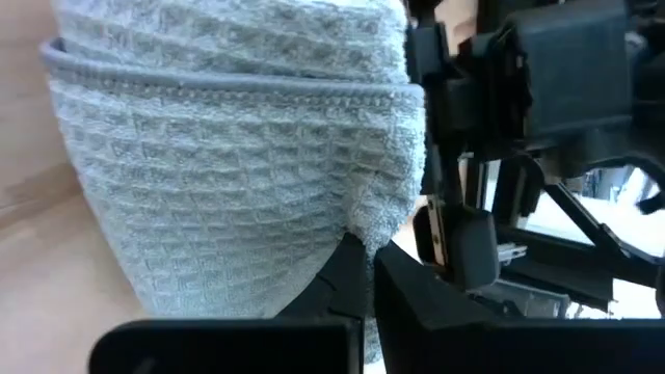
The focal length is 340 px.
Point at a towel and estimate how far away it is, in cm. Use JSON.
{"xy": [351, 220], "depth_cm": 10.3}
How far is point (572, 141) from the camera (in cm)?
11.3
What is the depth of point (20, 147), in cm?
9.4
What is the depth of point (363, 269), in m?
0.081
